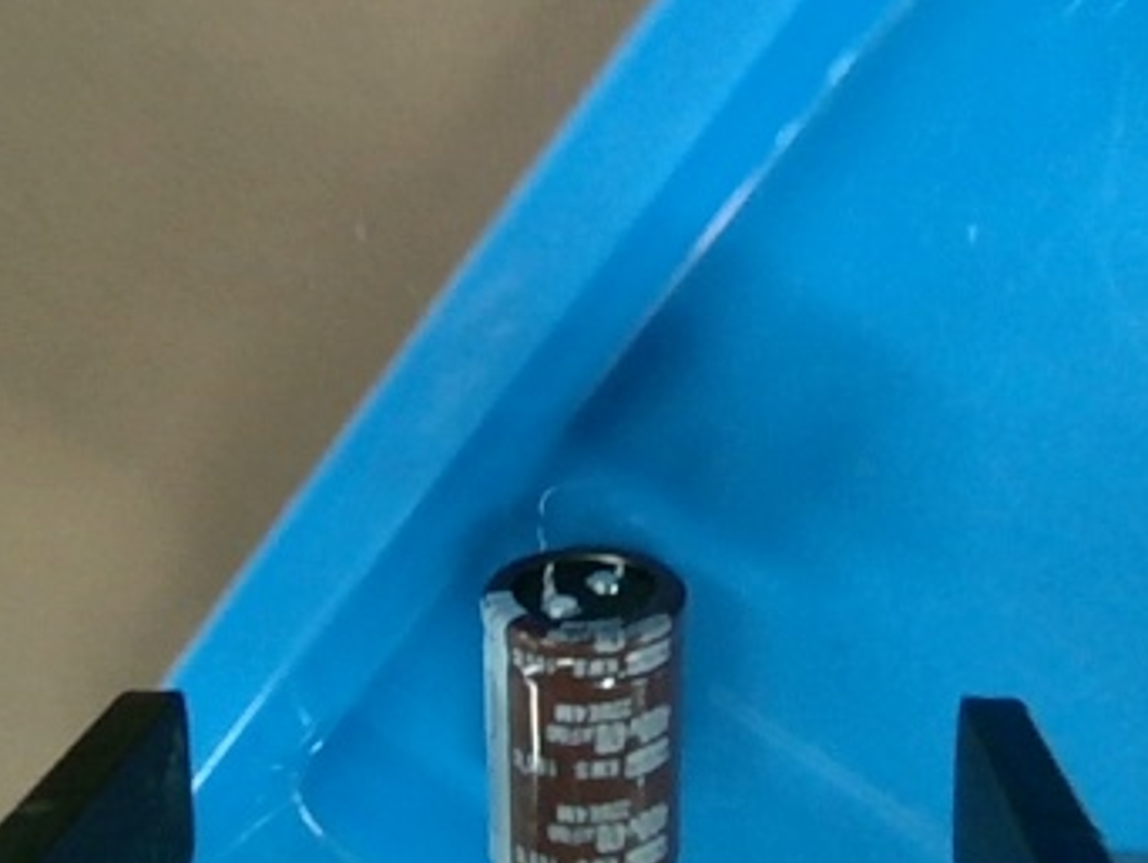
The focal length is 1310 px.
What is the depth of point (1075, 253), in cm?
17.9
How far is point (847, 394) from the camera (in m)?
0.19
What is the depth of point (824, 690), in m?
0.20
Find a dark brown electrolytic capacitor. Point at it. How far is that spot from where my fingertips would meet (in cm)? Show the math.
Where the fingertips would meet: pixel (573, 768), depth: about 16.4 cm
Dark brown electrolytic capacitor: pixel (589, 767), depth: about 18.3 cm
Forward = object depth - fingertip depth = 18.3 - 16.4 = 1.9 cm
Right of the fingertips: about 0.1 cm
Down from the fingertips: about 0.7 cm
Straight-line distance = sqrt(forward^2 + right^2 + down^2) = sqrt(1.9^2 + 0.1^2 + 0.7^2) = 2.0 cm
